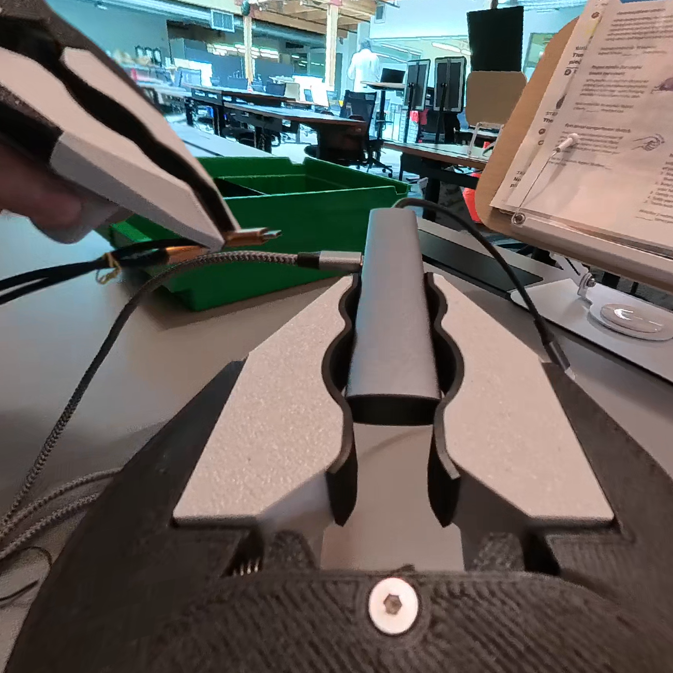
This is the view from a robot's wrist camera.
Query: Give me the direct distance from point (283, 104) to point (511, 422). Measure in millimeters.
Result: 4997 mm
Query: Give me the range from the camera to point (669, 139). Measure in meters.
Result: 0.298 m
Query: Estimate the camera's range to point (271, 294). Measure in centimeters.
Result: 43.7 cm
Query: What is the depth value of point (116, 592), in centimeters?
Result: 6.0 cm
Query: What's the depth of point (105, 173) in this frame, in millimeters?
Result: 164 mm
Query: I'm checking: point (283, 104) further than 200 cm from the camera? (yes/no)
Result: Yes
